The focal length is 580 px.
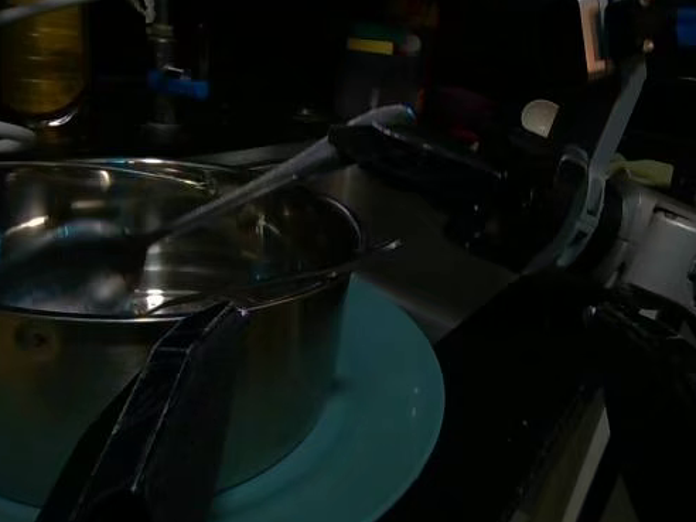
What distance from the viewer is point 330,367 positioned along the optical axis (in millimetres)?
193

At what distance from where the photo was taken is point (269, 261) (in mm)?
249

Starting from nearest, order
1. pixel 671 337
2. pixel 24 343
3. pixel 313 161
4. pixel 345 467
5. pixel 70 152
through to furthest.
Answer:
pixel 671 337
pixel 24 343
pixel 345 467
pixel 313 161
pixel 70 152

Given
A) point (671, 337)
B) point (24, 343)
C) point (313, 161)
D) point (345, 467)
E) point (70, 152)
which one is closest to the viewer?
point (671, 337)

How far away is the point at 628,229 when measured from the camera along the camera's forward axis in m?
0.285

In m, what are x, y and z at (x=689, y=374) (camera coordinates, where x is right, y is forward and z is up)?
(0.048, 0.078, -0.016)

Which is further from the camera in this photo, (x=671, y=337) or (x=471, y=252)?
(x=471, y=252)

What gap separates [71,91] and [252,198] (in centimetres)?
42.1

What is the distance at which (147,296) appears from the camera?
0.247m

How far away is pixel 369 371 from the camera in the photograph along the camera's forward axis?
23.1cm

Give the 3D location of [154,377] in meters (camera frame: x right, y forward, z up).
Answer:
(-0.027, 0.081, -0.016)

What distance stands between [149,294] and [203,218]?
4.0 cm

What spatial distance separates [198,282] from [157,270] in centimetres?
1.8

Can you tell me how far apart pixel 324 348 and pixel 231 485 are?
4.8 cm

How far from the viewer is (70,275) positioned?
0.231 metres

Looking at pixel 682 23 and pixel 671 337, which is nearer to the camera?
pixel 671 337

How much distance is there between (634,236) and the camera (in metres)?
0.286

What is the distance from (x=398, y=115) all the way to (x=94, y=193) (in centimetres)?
13.0

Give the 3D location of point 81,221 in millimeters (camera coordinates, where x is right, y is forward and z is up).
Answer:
(-107, 234, 16)

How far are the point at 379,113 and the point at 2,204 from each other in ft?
0.486

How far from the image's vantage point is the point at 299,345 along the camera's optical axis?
16.3 centimetres

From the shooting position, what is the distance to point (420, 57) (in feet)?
2.987

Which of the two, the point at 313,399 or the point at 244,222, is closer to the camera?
the point at 313,399
